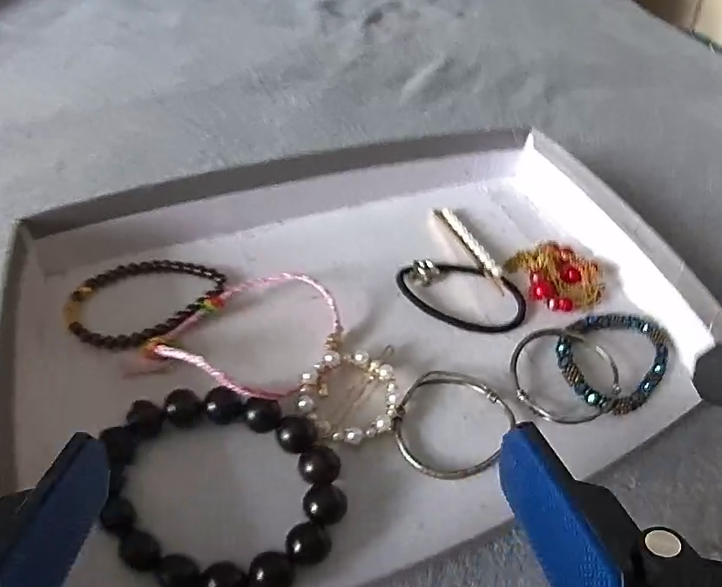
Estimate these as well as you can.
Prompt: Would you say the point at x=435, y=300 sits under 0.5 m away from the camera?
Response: yes

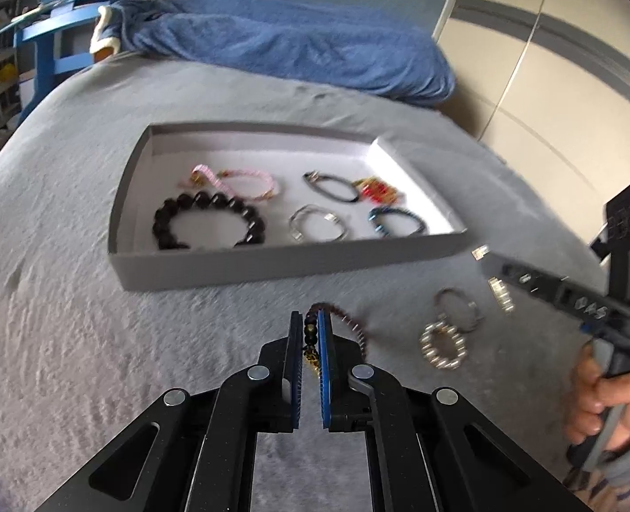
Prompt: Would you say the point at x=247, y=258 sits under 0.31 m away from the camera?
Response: yes

